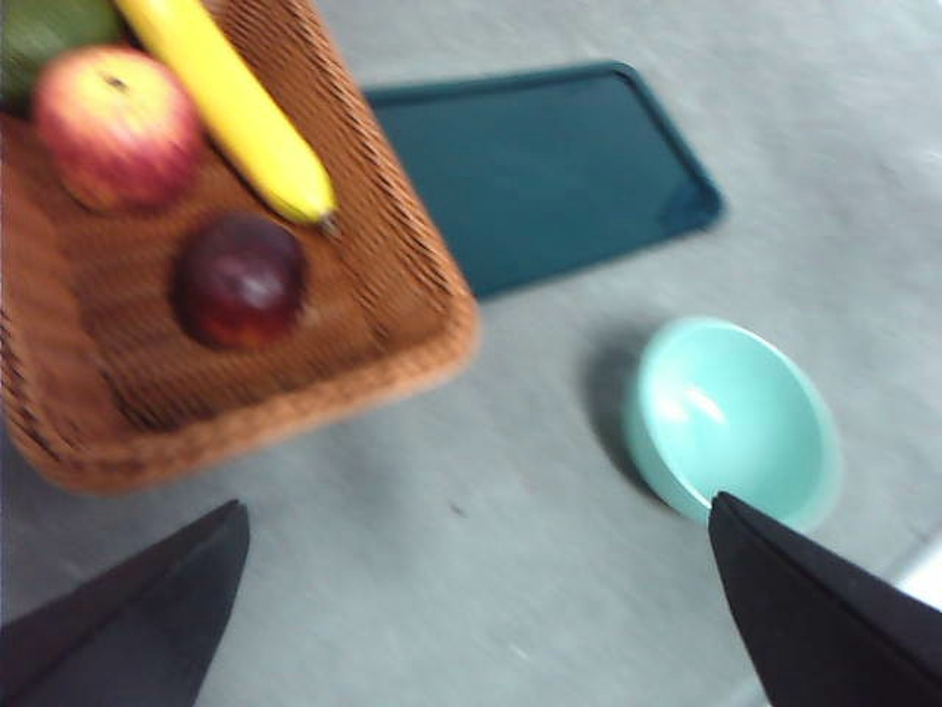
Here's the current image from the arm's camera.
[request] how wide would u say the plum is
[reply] Just about 2.3 inches.
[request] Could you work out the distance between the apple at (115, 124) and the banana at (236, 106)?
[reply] That's roughly 2.7 inches.
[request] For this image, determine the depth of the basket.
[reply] 13.3 inches from the camera.
